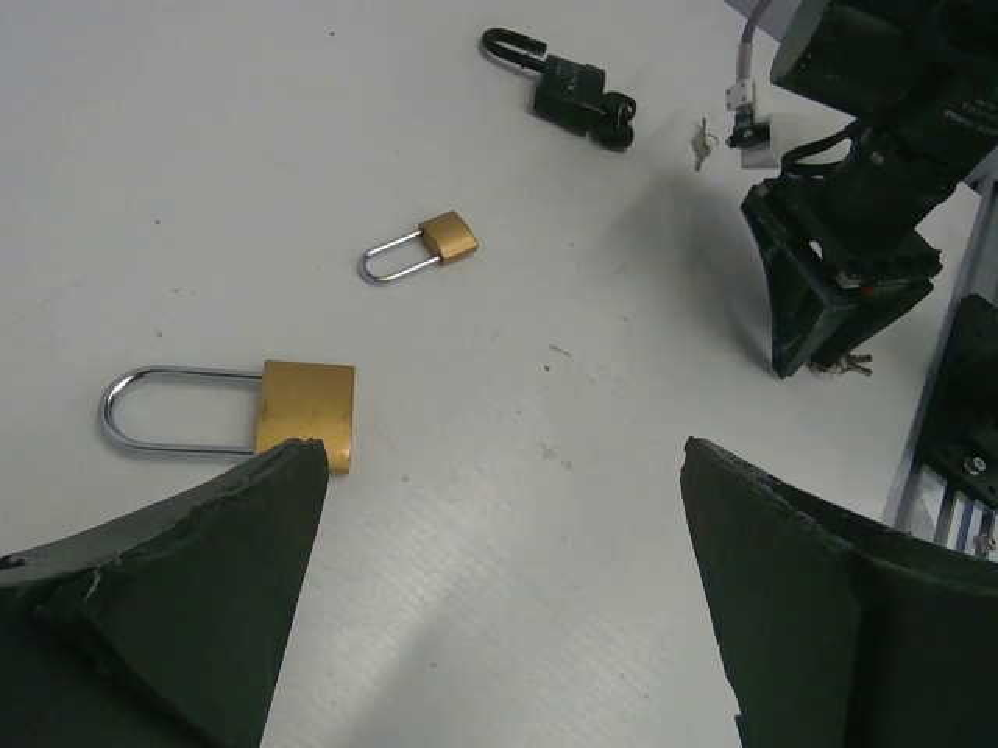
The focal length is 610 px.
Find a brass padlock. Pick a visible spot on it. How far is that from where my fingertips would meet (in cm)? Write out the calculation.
Where the fingertips would meet: at (500, 454), depth ≈ 14.9 cm
Brass padlock: at (306, 398), depth ≈ 30.0 cm
Ahead = object depth − fingertip depth = 30.0 − 14.9 = 15.1 cm
Right of the fingertips ≈ -9.5 cm
Down from the fingertips ≈ -0.9 cm
Straight-line distance = √(ahead² + right² + down²) = √(15.1² + (-9.5)² + (-0.9)²) = 17.9 cm
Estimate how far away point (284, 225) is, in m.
0.359
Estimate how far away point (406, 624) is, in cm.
28.4
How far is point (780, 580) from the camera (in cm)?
9.5
